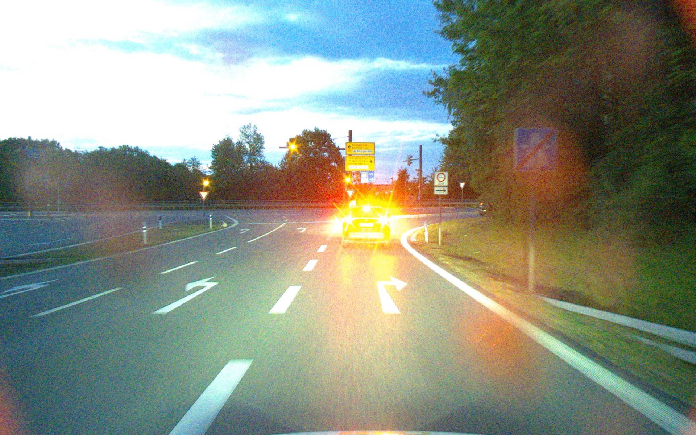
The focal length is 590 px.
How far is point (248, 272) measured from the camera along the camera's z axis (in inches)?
591

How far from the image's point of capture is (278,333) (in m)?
7.50

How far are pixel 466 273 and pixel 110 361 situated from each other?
405 inches

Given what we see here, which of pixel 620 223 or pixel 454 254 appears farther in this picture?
pixel 454 254

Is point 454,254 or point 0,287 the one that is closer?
point 0,287

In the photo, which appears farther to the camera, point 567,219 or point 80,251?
point 80,251

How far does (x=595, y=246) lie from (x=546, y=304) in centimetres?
607

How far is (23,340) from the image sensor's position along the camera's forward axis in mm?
7436

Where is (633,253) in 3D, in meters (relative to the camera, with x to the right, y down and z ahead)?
(6.33, 0.85, 13.23)

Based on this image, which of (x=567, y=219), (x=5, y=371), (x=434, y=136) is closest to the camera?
(x=5, y=371)

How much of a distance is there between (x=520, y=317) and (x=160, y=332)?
17.2 feet

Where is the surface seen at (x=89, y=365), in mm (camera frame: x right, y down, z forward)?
(-2757, 1509, 6103)

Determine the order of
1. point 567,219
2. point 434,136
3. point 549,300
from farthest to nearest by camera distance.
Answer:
point 434,136 > point 567,219 > point 549,300

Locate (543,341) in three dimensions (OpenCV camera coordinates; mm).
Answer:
(2331, 1495, 7193)

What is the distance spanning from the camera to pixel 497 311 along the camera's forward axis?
9.37m

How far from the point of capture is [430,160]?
25.3m

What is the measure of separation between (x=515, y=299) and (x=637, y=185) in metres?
4.25

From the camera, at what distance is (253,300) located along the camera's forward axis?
1050 centimetres

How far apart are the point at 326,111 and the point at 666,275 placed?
40.7m

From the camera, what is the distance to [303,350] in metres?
6.84

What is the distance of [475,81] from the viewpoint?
18834 millimetres

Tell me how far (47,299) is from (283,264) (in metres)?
7.13

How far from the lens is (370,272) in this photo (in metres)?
14.9
